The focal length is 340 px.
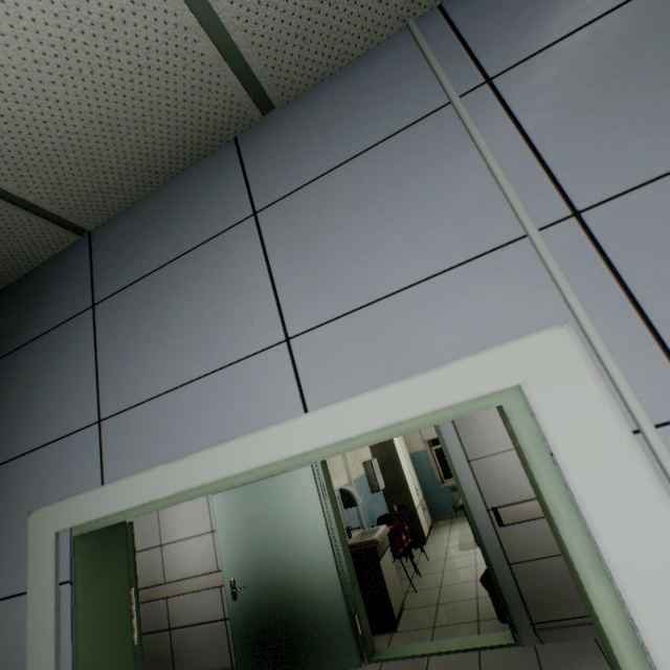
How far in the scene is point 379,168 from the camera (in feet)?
3.39

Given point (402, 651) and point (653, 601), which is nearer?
point (653, 601)

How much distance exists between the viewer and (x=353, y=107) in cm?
112

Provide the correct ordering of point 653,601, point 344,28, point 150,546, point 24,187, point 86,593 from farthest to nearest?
1. point 150,546
2. point 24,187
3. point 86,593
4. point 344,28
5. point 653,601

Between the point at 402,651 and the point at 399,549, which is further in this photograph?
the point at 399,549

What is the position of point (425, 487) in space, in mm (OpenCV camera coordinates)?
(2224, 3741, 8227)

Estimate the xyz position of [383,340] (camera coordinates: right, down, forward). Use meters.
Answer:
(0.13, 0.02, 0.91)

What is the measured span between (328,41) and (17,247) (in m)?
1.55

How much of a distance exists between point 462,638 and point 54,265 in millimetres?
4680

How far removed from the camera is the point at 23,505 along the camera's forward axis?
1287 millimetres

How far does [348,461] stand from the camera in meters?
6.04

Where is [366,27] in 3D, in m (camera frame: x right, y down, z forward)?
(0.10, -1.00, 1.09)

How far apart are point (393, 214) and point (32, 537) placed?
1.68m

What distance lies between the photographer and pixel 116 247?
4.67 feet

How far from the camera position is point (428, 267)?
2.98ft

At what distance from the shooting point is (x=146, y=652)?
4.49 m

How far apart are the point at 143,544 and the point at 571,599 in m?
5.30

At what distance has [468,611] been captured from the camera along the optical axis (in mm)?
3891

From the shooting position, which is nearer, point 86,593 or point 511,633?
point 86,593

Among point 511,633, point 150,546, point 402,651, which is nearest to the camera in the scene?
point 511,633

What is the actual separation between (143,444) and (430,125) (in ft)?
4.51

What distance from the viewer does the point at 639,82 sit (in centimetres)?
82

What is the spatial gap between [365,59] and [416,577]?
6.37m
